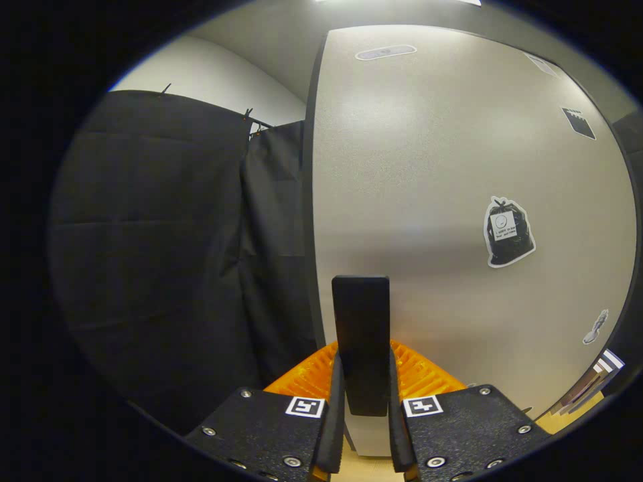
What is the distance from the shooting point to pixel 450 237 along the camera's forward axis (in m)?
0.122

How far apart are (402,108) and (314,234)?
12.9 cm

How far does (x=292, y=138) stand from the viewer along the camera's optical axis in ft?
3.964

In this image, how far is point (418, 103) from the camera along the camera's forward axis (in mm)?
124

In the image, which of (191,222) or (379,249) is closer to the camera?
(379,249)

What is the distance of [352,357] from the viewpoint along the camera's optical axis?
0.118 m

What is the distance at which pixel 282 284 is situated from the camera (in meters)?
1.071

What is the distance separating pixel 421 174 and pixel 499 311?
0.126 metres

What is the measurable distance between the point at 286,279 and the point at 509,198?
1.038 meters

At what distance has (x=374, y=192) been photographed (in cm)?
14.0

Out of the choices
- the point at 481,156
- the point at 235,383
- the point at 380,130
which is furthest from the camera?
the point at 235,383

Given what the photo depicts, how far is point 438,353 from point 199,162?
124.8 cm

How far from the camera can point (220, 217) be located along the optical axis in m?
1.050

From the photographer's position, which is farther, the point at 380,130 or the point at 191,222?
the point at 191,222

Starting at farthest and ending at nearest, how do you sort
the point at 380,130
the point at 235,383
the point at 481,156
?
the point at 235,383 → the point at 380,130 → the point at 481,156

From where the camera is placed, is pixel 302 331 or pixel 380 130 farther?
pixel 302 331

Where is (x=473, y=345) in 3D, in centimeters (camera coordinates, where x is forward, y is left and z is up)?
(11.6, -10.8, -9.1)

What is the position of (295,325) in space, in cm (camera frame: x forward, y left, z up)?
(104.3, 14.9, -48.8)

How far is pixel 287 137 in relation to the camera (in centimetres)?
122.8

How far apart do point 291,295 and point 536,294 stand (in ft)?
3.409

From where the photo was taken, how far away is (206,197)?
3.260 feet

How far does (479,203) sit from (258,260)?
1111 mm

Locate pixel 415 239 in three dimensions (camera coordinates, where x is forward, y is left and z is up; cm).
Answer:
(13.1, -6.0, 0.1)
